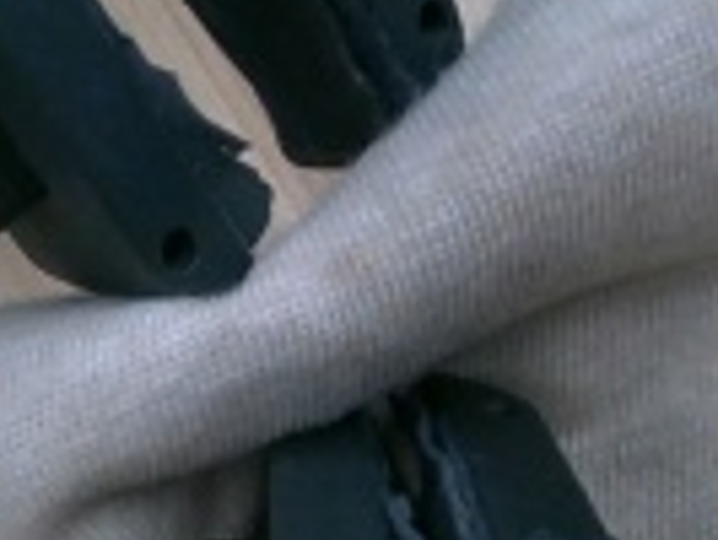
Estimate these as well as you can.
Query: Along the viewing direction, how far away is the beige cloth at x=547, y=315 (mm)? Just the number.
Result: 84
Query: Where along the depth axis is pixel x=40, y=159, counting from the camera (mm)? Just the number.
Result: 79
Query: If you stretched a string from pixel x=99, y=202 straight to the beige cloth at x=547, y=315, how long would it be (mm)? Just the number.
Result: 32
Query: Looking at this photo, what's the depth of pixel x=99, y=202 (mm)? Just the number.
Result: 79
Query: Determine whether pixel x=218, y=67 is positioned at a distance of less than 71 millimetres from the camera. True or false?
Result: false
Query: quick q: pixel x=547, y=186 under 43 millimetres from the cam? True or false?
Result: false
Query: How much distance separates the camera from pixel x=191, y=342 (mm)? Just the number.
Result: 80
